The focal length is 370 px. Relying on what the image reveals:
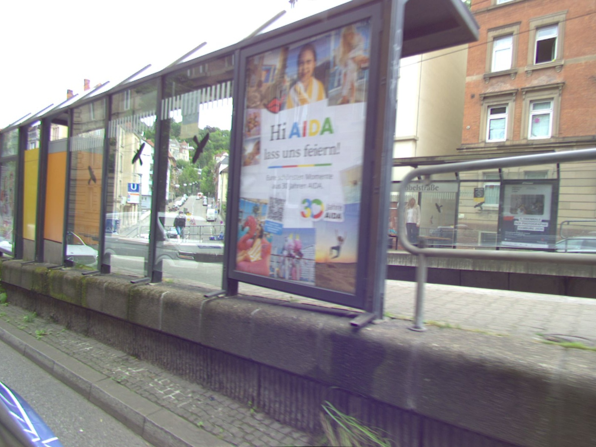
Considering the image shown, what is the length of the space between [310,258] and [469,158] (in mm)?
10712

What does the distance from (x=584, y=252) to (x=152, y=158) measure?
3582mm

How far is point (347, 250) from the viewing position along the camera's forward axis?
12.5 metres

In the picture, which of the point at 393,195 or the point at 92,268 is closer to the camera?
the point at 393,195

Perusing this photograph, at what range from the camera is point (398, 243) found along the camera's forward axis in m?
2.17

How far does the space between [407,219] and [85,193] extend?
5250 millimetres

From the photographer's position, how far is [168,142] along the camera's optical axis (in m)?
3.92

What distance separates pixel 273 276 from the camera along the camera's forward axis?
1445cm

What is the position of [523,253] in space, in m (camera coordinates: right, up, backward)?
(1.03, -0.13, -1.64)

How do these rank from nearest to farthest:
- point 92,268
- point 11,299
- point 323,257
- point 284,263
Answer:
point 92,268
point 11,299
point 323,257
point 284,263

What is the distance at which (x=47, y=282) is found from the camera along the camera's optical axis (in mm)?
5671

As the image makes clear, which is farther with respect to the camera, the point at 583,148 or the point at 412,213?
the point at 412,213

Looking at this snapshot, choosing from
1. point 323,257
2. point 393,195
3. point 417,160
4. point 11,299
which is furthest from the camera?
point 323,257

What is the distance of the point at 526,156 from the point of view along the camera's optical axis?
171 centimetres

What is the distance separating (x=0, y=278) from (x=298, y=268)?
344 inches

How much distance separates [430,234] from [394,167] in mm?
424

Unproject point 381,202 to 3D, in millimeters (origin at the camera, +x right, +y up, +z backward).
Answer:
(495, 117, -2167)

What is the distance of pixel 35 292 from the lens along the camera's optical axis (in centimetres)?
616

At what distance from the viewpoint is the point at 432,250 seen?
1.96 m

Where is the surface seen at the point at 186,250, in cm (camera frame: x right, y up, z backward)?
(-505, -119, -1719)

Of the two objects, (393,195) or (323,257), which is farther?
(323,257)

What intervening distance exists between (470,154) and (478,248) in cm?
47

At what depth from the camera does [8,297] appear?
22.1ft
